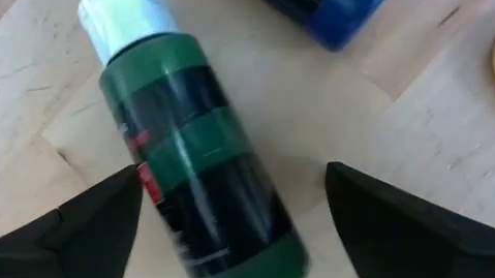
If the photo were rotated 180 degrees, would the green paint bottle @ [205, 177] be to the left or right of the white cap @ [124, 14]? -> Left
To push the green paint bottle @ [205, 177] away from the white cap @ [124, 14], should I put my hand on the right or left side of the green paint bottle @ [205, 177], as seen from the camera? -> Left
